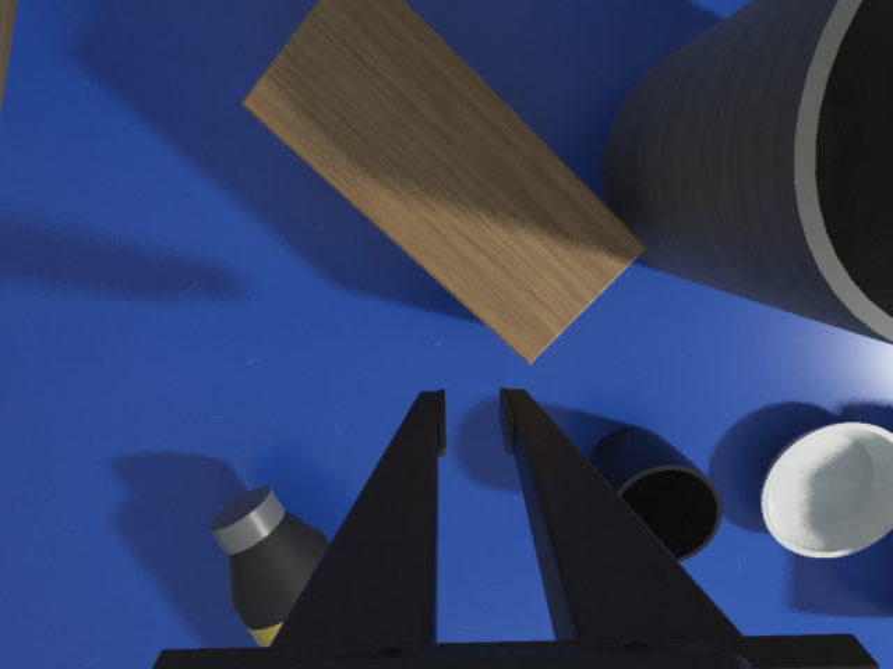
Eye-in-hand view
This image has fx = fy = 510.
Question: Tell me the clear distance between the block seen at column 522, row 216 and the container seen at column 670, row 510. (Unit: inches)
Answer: 3

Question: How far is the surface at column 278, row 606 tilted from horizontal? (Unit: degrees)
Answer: 13

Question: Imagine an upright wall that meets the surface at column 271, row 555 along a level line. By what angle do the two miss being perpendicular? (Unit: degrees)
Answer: 42

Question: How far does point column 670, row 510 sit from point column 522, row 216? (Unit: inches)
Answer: 6

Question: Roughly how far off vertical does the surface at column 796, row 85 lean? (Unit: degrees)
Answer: 0

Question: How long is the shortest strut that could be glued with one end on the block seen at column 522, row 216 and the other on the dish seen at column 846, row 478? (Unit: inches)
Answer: 5

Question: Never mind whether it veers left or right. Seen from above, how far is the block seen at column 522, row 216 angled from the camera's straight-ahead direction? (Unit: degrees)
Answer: 46

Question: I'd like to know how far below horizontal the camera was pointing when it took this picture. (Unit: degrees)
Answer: 76

